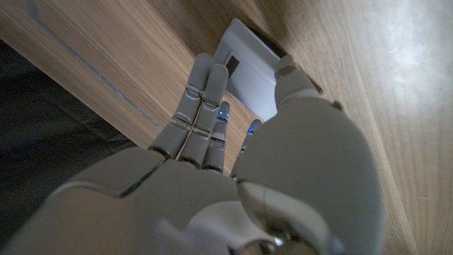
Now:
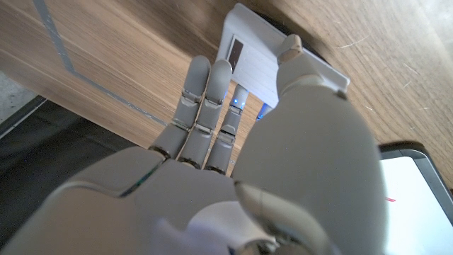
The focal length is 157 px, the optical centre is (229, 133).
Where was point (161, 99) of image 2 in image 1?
[136, 82]
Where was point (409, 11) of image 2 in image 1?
[356, 88]
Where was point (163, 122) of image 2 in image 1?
[134, 105]
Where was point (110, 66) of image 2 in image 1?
[85, 32]
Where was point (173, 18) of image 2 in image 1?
[162, 13]
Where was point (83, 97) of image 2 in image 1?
[44, 49]
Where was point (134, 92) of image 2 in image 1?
[108, 66]
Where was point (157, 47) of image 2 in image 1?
[141, 33]
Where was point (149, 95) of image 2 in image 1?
[124, 74]
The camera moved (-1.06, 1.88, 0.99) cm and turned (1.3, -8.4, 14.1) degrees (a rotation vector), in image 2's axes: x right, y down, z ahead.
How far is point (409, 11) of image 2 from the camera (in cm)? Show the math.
In image 1: (356, 88)
Lens distortion: small, but non-square pixels can throw off triangulation
Depth by eye ~ 11.6 cm
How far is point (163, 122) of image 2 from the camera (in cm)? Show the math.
In image 1: (134, 105)
Lens distortion: small
Corrected for the turn = (134, 105) rotated by (-1.3, 8.4, -14.1) degrees = (160, 130)
Shift in y = 130 - 122 = 8 px, too small to triangulate
Depth by eye ~ 36.5 cm
